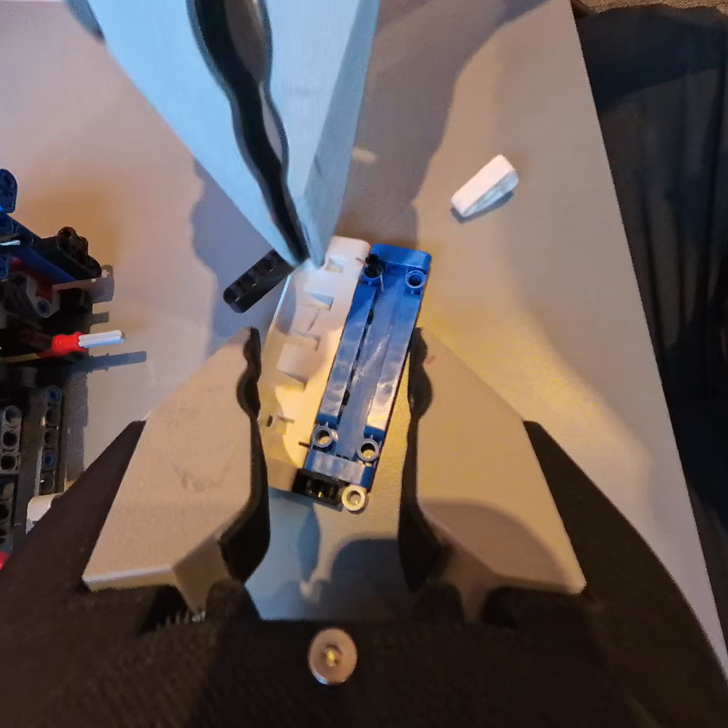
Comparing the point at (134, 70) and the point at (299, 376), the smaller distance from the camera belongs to the point at (134, 70).
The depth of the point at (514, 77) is 18.7 cm.
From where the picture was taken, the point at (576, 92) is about 18.4 cm away.
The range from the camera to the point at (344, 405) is 14.3 cm.
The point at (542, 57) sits 18.9 cm from the camera.
